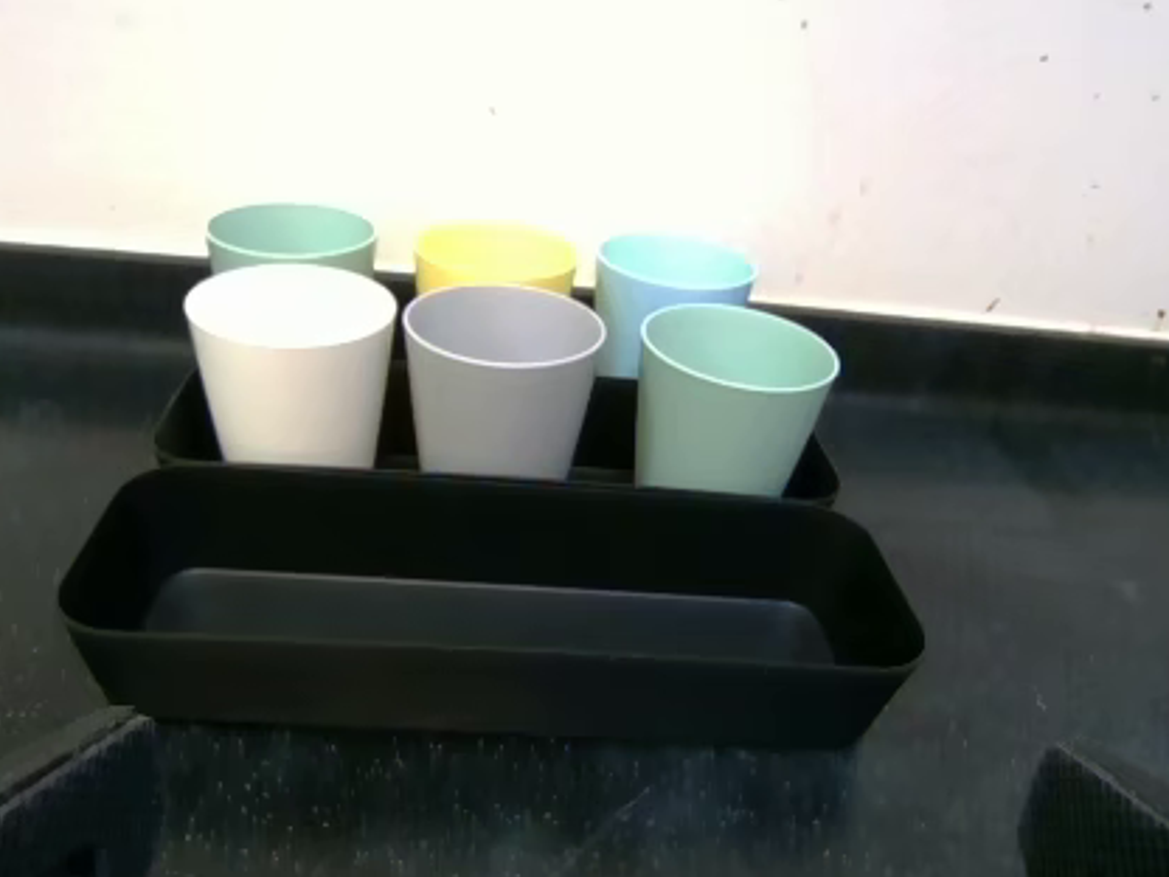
Let me know the depth of the yellow cup at pixel <467, 251>. (Unit: millimetres) Number only. 457
Let me know the depth of the black tray at pixel <293, 597>. (Unit: millimetres) Number only. 339
Please, the length of the black tray at pixel <293, 597>? (Unit: millimetres) Number only. 270
